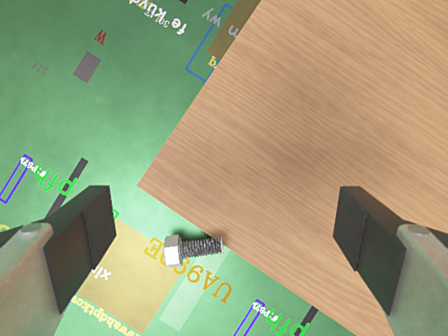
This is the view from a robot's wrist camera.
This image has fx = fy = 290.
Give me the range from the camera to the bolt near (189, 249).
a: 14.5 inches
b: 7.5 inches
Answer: b
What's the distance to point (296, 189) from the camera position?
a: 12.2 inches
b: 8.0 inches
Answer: b
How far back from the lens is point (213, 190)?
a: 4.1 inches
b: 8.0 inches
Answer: b
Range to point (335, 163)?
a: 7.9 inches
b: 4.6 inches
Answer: a
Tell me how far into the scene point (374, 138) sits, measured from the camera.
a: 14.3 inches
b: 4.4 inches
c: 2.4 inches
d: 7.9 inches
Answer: d
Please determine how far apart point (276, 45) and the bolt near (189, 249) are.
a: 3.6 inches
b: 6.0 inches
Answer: b
